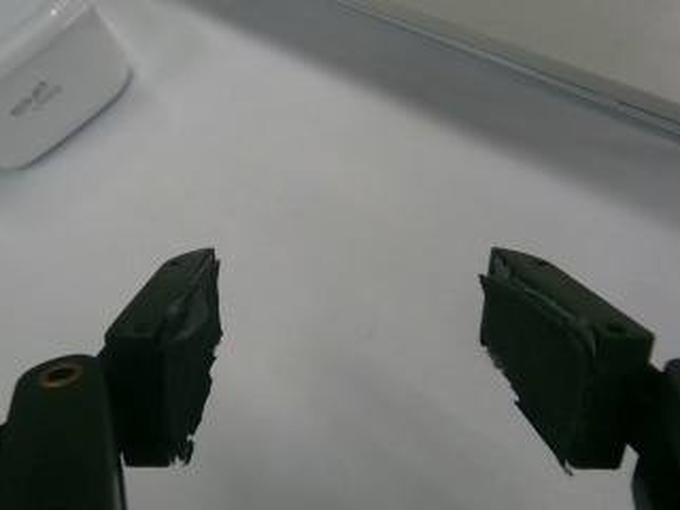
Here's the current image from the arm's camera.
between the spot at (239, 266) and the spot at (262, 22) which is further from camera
spot at (262, 22)

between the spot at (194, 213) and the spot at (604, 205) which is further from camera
spot at (194, 213)

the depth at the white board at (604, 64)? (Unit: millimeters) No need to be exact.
210

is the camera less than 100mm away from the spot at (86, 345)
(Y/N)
N.

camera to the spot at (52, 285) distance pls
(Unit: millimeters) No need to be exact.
229

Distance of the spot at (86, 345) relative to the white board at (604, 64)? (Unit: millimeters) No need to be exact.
269

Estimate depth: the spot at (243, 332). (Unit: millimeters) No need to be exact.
203

